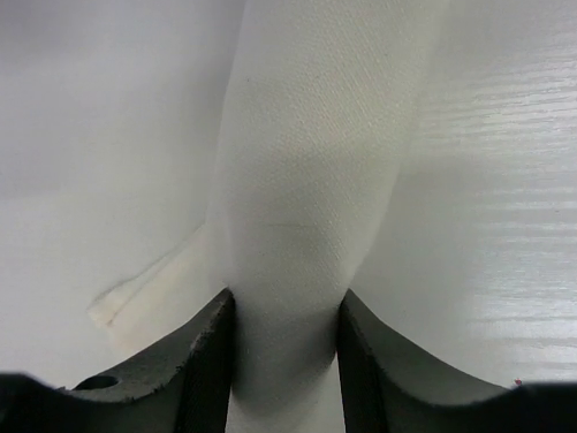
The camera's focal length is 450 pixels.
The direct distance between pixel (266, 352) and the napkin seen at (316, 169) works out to 6.1 cm.
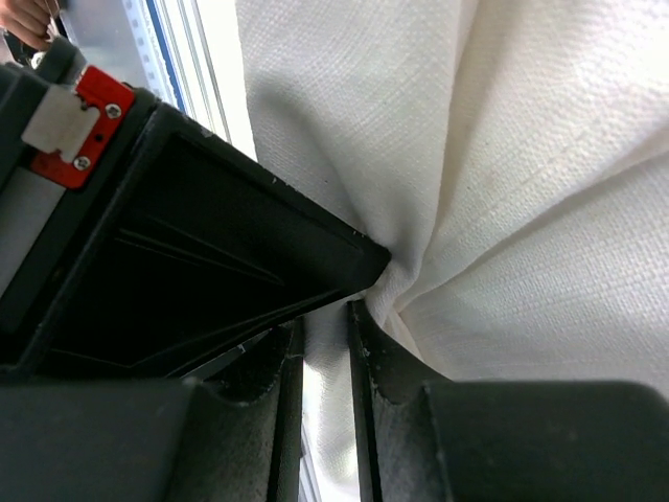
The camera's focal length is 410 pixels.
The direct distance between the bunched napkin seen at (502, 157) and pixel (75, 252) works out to 8.6 cm.
